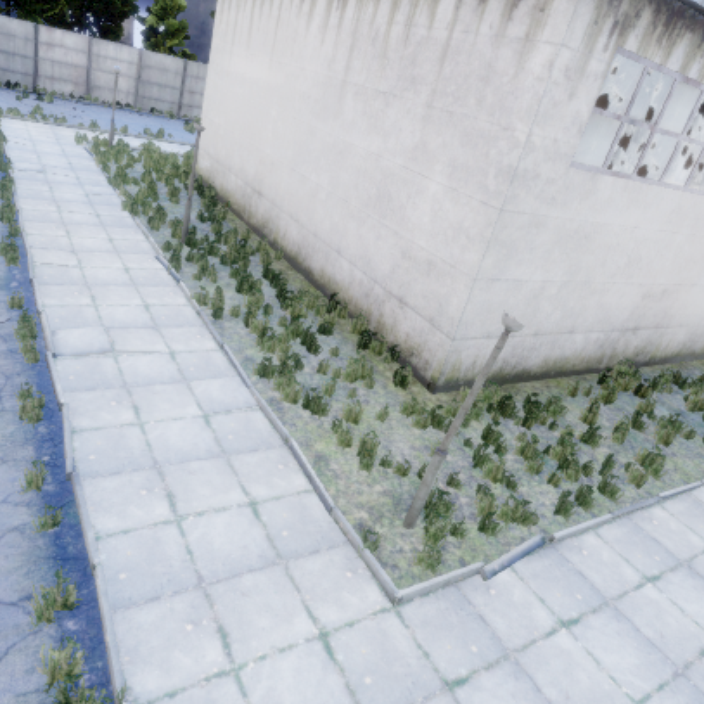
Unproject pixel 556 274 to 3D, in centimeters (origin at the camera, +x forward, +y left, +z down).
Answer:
(1170, -428, -169)

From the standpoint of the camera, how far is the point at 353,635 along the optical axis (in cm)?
633

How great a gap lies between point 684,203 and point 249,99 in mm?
13261

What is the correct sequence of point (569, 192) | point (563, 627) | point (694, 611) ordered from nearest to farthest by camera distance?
point (563, 627) → point (694, 611) → point (569, 192)

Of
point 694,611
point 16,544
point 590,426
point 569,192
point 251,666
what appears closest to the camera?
point 251,666

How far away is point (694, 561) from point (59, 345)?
11024mm

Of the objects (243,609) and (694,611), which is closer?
(243,609)

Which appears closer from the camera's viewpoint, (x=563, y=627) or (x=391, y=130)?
(x=563, y=627)

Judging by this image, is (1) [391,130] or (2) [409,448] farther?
(1) [391,130]

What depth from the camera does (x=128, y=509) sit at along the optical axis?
697 centimetres

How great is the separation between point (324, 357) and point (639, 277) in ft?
26.2

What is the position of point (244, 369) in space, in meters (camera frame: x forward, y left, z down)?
(10.53, 2.06, 0.29)

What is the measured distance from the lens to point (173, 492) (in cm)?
737

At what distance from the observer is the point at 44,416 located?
8.00 meters

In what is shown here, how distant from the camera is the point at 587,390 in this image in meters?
13.4

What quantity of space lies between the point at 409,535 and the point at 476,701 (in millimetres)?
2183

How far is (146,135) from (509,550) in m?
27.9

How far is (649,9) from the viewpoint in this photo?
30.2 ft

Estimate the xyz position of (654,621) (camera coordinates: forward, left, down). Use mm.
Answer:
(7728, -3982, 3521)

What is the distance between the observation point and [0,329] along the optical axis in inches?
377

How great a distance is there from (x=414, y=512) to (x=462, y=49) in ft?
27.7

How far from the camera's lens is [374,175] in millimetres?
12708

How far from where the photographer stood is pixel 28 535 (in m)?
6.29
